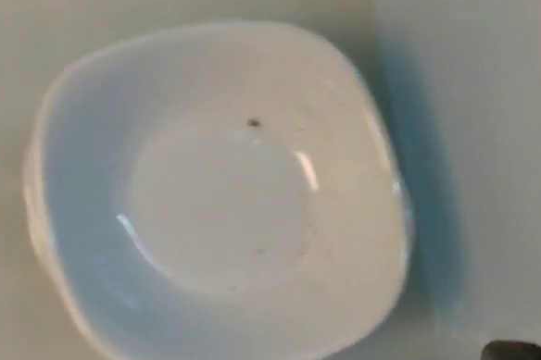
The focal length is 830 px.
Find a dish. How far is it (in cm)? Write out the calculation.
Position in the image: (215, 194)
Edges: (43, 262), (390, 147)
Size in pixels = √((390 - 43)² + (262 - 147)²) = 366 px
True size ≈ 12.7 cm
Depth = focal length × true size / size in pixels = 830 × 12.7 / 366 = 28.8 cm
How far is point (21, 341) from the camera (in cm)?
33.9
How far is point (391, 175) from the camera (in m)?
0.29
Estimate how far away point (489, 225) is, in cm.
30.6
